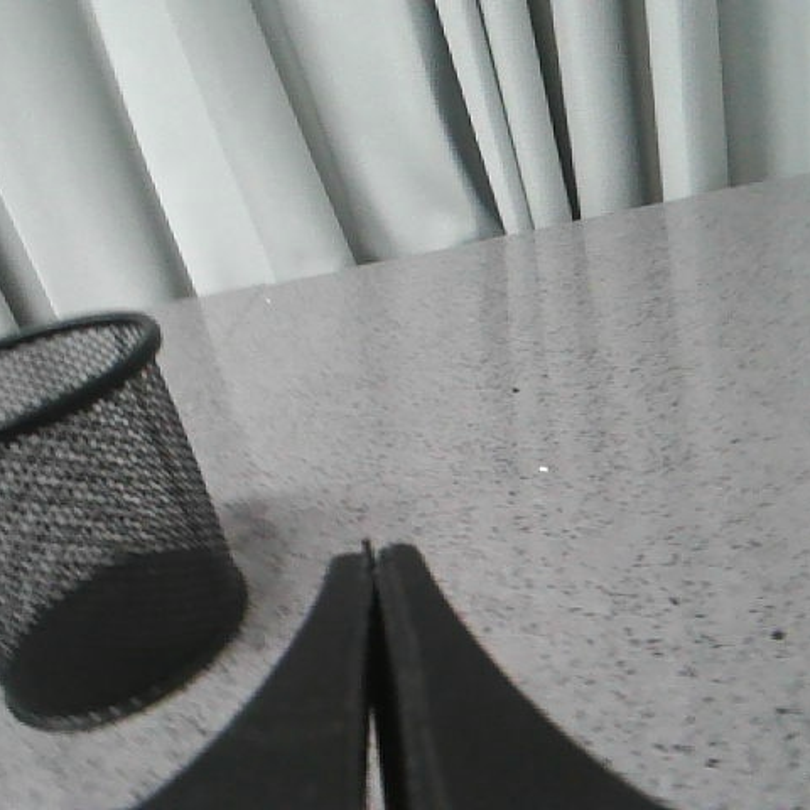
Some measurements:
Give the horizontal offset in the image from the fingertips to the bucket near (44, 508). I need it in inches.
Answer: 3.4 in left.
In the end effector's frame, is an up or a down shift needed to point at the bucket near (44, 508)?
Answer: Down.
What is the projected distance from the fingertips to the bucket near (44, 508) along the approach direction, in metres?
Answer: Roughly 0.097 m.
